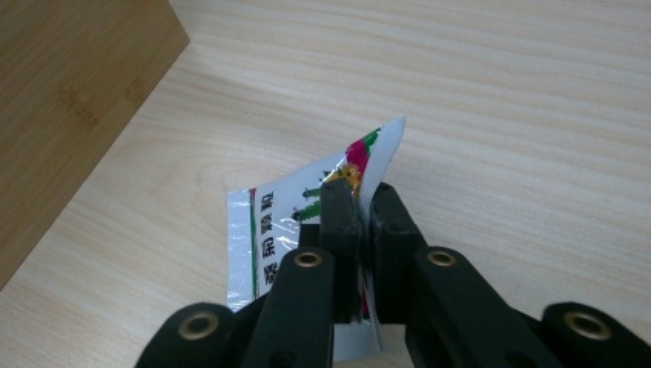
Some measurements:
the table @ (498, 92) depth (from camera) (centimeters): 15.2
